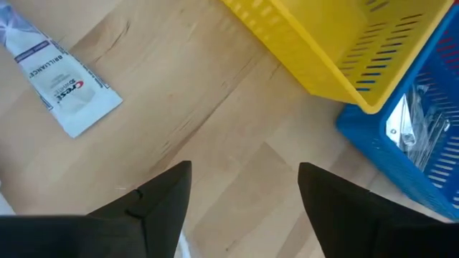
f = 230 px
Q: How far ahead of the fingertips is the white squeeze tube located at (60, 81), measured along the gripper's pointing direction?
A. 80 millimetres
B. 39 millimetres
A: B. 39 millimetres
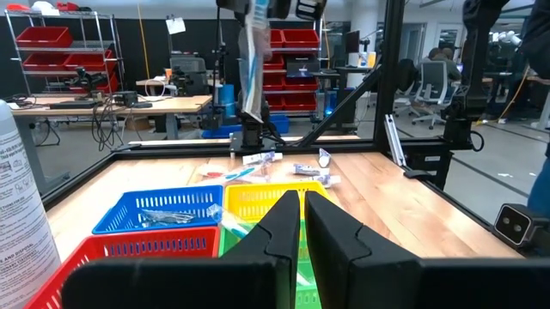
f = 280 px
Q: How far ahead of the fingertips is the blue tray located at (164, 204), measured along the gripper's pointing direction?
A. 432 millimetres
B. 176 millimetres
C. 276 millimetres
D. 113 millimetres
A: C. 276 millimetres
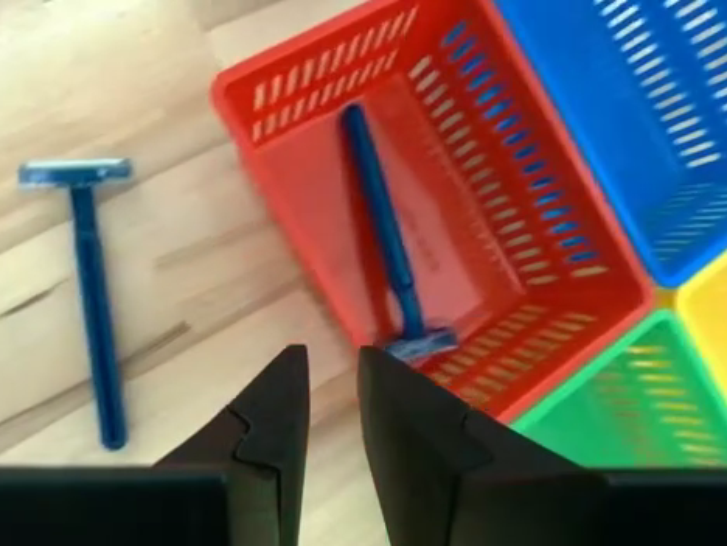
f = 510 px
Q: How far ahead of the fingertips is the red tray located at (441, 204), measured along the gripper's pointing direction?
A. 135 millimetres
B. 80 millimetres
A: A. 135 millimetres
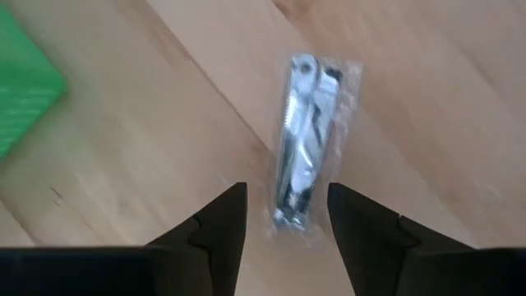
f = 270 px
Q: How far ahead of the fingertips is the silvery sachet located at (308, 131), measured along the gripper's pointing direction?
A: 20 millimetres
